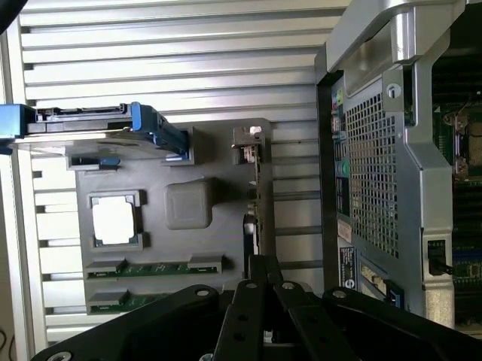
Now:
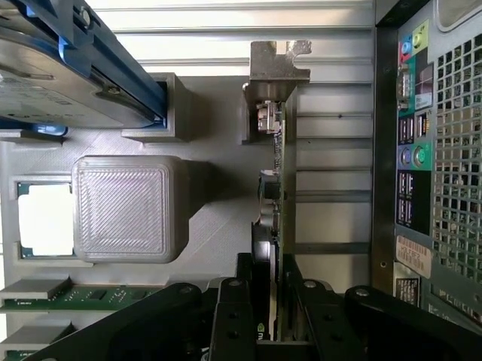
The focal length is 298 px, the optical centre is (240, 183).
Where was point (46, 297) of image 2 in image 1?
[114, 270]
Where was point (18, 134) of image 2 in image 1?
[97, 168]
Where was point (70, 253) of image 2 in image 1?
[127, 241]
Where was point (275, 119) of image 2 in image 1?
[251, 155]
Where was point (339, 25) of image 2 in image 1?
[294, 82]
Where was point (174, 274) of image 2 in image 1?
[195, 253]
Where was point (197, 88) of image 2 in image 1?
[204, 129]
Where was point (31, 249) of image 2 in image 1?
[101, 240]
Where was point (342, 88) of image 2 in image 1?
[299, 123]
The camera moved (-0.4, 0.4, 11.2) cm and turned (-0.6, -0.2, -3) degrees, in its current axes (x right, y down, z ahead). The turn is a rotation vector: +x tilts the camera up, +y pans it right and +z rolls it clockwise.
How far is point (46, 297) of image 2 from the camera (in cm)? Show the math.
Match in image 1: (114, 270)
Lens distortion: small
With the camera's turn undone = (114, 270) rotated by (0.6, 0.2, 3) degrees = (111, 260)
Parallax in x = 111 - 46 = 65 px
Pixels from centre = 111 - 240 = -129 px
Depth = (focal length · move right - pixels from centre · move ahead) / parallax = (298 · (-0.4) - (-129) · 11.2) / 65 = (-119.2 - (-1444.8)) / 65 = 1325.6 / 65 = 20.4 cm
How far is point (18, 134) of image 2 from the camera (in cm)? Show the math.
Match in image 1: (97, 168)
Lens distortion: small
With the camera's turn undone = (97, 168) rotated by (0.6, 0.2, 3) degrees = (99, 157)
Parallax in x = 99 - 18 = 81 px
Pixels from centre = 99 - 240 = -141 px
Depth = (focal length · move right - pixels from centre · move ahead) / parallax = (298 · (-0.4) - (-141) · 11.2) / 81 = (-119.2 - (-1579.2)) / 81 = 1460 / 81 = 18.0 cm
